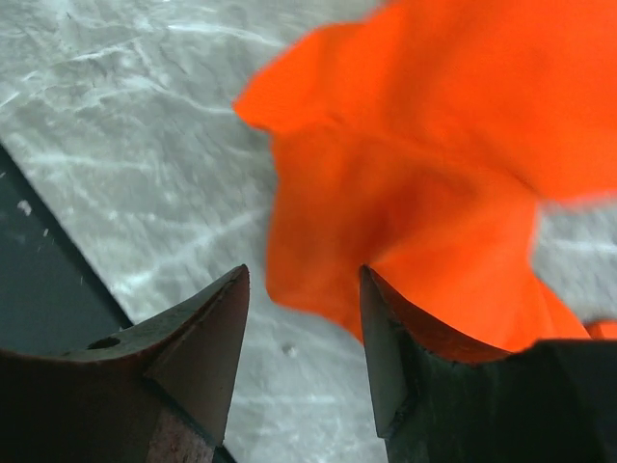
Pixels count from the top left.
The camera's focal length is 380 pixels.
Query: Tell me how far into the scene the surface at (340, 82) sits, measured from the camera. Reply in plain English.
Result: Along the camera's viewing axis, the surface at (340, 82) is 135 mm out.
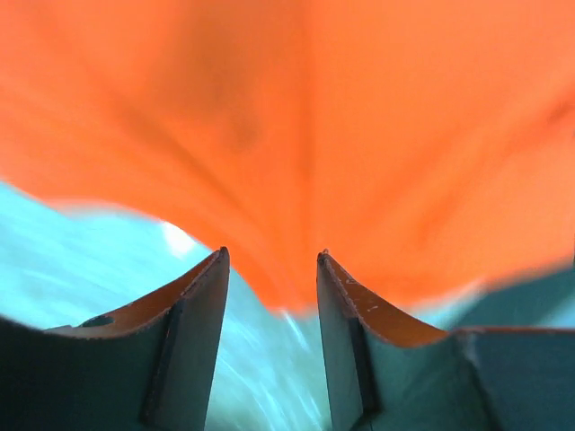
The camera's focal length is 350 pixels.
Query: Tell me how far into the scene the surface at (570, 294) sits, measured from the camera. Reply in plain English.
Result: Along the camera's viewing axis, the surface at (570, 294) is 395 mm out.
